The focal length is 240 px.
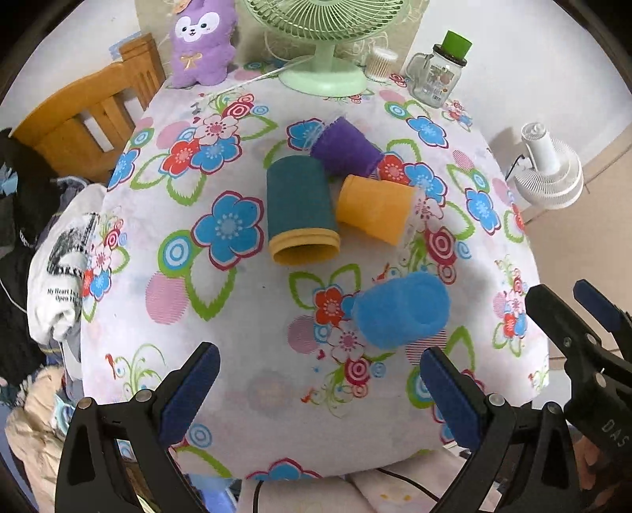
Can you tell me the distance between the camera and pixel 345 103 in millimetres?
344

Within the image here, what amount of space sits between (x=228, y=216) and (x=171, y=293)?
4.23 inches

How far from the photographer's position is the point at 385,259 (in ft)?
0.880

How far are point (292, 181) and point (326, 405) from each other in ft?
0.733

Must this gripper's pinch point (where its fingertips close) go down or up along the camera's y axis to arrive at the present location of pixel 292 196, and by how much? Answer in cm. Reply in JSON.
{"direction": "up", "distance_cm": 10.8}

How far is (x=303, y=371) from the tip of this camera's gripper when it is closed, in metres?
0.113

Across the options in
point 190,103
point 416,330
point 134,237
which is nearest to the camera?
point 416,330

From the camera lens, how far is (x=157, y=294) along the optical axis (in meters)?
0.225

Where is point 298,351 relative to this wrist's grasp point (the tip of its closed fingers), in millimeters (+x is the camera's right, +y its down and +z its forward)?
(-20, 40, 100)

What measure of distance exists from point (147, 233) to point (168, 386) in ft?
0.813

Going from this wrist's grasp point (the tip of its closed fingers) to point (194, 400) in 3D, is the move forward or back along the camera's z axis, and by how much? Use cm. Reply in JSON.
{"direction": "back", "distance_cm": 5.1}

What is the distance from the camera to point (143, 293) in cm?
22.3

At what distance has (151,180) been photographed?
26.1 centimetres

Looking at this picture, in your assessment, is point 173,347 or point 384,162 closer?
point 173,347

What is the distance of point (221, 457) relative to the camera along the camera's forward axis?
0.610 feet

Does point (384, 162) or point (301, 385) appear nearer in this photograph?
point (301, 385)

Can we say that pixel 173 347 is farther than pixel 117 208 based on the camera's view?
No

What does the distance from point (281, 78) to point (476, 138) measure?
0.422m

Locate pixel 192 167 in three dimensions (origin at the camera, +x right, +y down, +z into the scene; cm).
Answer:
(-17.0, -14.6, 27.4)

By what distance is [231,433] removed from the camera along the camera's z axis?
19.7cm

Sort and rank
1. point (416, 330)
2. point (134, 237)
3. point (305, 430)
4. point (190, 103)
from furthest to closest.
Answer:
point (190, 103), point (134, 237), point (305, 430), point (416, 330)

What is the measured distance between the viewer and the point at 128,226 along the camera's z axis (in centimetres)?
23.9

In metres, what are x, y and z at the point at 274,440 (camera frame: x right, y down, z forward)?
(-0.044, 0.167, 0.201)

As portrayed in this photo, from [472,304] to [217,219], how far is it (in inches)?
13.10

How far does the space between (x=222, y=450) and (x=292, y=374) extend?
0.388 feet

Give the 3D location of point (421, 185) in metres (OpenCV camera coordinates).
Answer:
(0.147, -0.128, 0.308)

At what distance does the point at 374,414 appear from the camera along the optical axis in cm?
22.0
